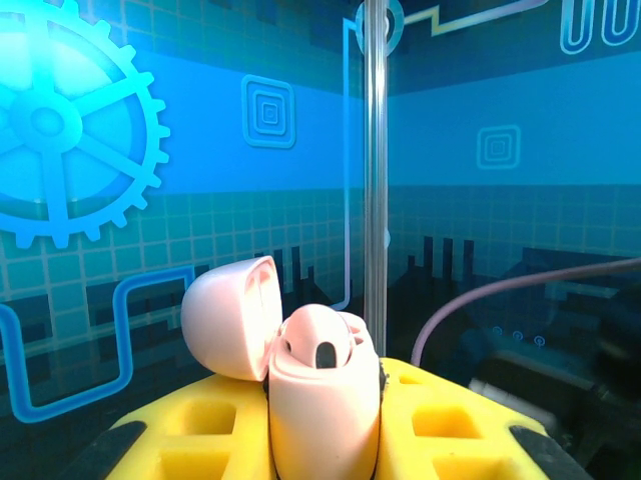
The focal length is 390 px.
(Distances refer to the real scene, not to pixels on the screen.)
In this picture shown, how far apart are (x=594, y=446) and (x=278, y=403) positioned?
0.563 ft

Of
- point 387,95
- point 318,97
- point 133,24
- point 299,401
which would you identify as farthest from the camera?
point 387,95

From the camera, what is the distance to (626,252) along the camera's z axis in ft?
1.935

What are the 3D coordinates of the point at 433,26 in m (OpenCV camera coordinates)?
(0.219, -0.415, 0.752)

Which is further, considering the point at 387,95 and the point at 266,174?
the point at 387,95

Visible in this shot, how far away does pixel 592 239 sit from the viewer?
618 millimetres

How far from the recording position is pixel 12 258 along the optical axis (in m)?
0.428

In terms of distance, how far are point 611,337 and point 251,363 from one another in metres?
0.211

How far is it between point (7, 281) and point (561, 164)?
78.9cm

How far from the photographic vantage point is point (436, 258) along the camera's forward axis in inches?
31.80

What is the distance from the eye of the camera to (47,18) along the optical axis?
43.5 centimetres

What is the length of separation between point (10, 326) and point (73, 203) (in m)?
0.153

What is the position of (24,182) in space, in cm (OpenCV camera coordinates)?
(-33.1, -6.4, 43.2)

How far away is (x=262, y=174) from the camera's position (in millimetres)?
672

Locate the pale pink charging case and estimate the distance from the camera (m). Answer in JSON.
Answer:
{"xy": [326, 399], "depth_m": 0.067}

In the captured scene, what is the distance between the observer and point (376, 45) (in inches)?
32.14

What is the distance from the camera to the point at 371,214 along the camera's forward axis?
87.1 cm

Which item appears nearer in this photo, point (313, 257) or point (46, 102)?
point (46, 102)
